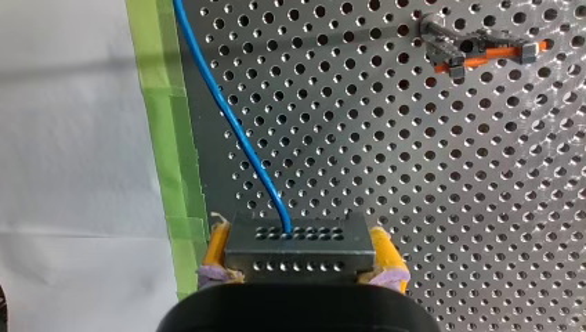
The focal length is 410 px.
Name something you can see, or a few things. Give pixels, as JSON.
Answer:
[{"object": "blue cable", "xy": [228, 118]}, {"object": "grey perforated connector", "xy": [297, 244]}]

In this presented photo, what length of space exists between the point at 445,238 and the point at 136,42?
1.033ft

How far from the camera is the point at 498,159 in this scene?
0.337m

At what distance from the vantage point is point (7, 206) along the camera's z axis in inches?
18.25

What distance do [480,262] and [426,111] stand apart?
0.150 metres

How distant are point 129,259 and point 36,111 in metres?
0.172

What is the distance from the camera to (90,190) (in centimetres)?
42.4

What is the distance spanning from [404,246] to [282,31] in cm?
21.7

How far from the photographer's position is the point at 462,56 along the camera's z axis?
6.55 inches

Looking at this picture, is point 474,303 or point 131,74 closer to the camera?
point 131,74

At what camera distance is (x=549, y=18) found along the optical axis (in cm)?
29.2

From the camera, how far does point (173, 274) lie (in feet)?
1.448

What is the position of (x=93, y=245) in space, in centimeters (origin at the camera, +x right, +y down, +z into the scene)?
(-21.8, 7.4, 45.3)

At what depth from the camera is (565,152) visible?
1.071 ft

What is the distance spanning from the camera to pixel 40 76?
379mm

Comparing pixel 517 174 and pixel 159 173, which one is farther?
pixel 159 173

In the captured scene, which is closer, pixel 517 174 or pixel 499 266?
pixel 517 174

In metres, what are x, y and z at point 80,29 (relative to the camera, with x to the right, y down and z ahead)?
(-0.181, -0.125, 0.353)
